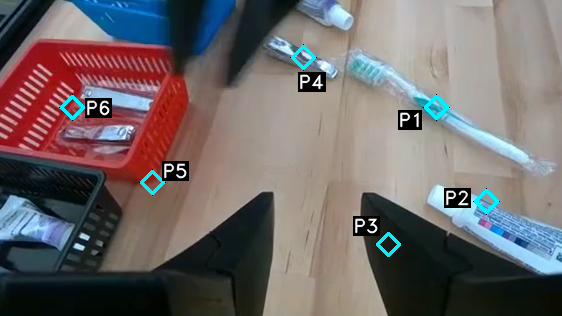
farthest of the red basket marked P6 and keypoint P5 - The red basket marked P6
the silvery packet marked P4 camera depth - 0.309 m
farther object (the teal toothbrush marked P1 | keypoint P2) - The teal toothbrush marked P1
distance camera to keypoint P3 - 0.082 m
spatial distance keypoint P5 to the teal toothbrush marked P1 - 0.242 m
